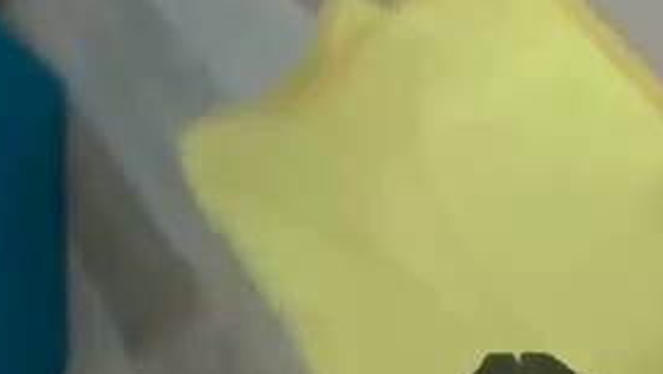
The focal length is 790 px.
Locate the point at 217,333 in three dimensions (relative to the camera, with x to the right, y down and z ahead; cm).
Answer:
(-3.7, 4.9, 26.8)

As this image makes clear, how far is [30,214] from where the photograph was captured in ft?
1.050

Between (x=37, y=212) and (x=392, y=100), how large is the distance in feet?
0.537

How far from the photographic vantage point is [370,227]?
22.1 centimetres

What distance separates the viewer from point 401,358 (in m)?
0.201

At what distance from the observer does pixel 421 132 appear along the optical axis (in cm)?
22.2

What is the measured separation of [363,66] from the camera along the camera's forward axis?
9.51 inches

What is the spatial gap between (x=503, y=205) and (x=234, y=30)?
0.170 m

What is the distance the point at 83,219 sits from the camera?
13.22 inches

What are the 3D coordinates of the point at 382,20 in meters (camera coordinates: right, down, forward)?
(0.016, -0.050, 0.244)

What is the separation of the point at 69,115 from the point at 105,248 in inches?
3.26

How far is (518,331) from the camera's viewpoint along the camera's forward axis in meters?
0.185

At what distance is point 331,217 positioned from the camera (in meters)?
0.229

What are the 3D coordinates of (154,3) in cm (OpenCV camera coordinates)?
(-7.7, -8.1, 37.4)

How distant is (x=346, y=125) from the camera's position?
23.8cm

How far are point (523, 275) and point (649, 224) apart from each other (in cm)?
3.3

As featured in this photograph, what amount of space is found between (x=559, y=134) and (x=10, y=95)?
0.236 m
